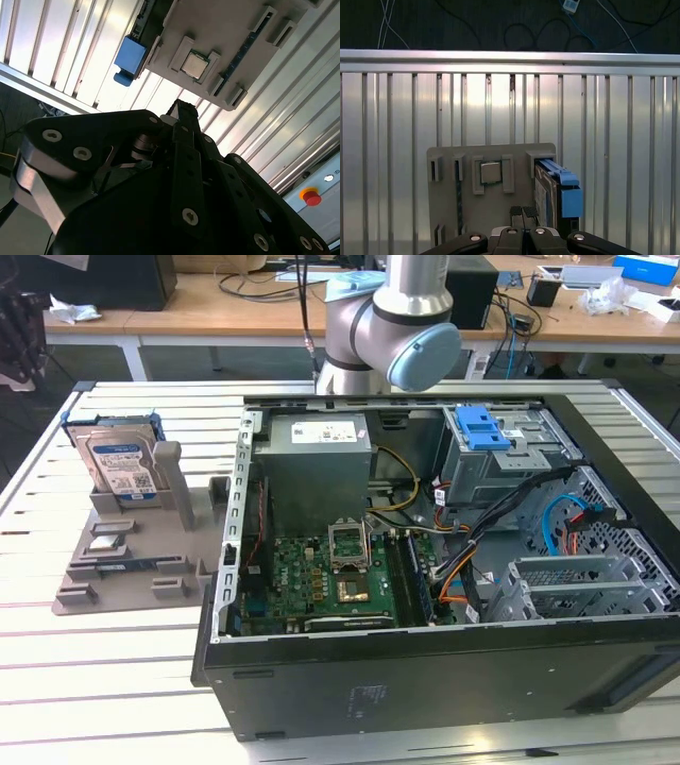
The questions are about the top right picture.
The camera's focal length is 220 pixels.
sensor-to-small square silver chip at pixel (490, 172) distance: 34.9 cm
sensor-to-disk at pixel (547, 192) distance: 25.1 cm
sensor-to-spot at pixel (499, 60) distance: 36.8 cm
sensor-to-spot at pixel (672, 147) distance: 38.3 cm
